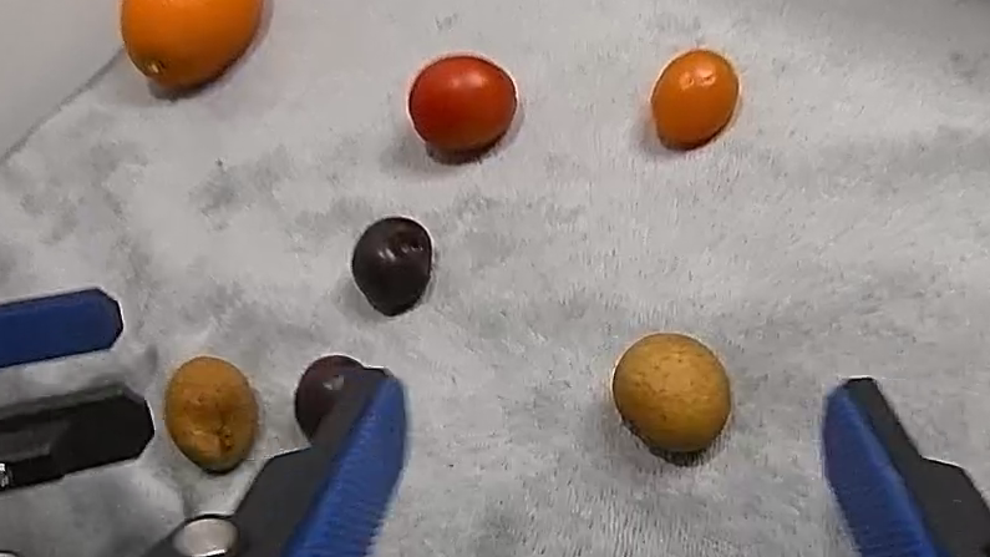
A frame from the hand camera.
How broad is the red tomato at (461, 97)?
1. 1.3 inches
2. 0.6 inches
1
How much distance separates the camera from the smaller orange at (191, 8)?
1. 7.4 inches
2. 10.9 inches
2
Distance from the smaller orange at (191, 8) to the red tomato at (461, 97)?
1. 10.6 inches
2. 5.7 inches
2
